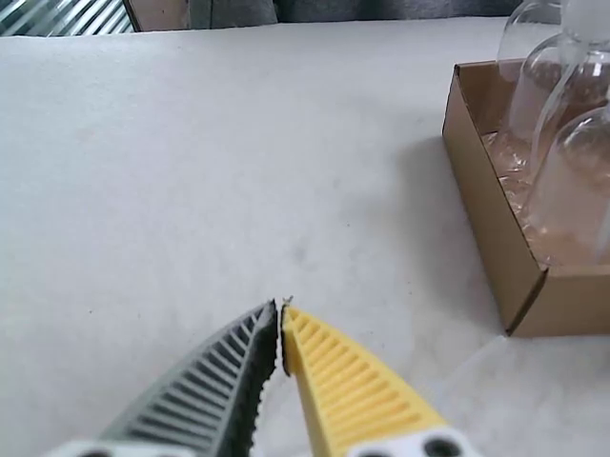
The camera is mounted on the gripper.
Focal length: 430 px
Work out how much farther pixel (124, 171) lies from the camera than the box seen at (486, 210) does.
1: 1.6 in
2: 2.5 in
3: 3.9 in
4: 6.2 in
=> 3
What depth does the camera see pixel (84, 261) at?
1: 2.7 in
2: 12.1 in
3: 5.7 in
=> 2
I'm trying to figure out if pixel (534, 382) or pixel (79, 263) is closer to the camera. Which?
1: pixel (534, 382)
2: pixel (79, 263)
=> 1
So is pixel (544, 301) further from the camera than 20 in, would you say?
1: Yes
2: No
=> 2
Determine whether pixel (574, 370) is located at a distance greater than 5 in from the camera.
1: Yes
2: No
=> 1
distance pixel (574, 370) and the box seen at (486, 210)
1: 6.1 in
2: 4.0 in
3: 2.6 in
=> 2
